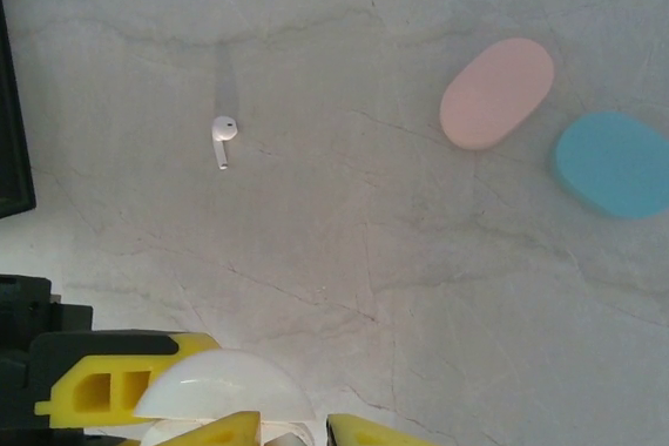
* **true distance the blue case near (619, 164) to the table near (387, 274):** 5.0 inches.
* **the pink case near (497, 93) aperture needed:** 1.6 inches.
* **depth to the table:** 11.0 inches.
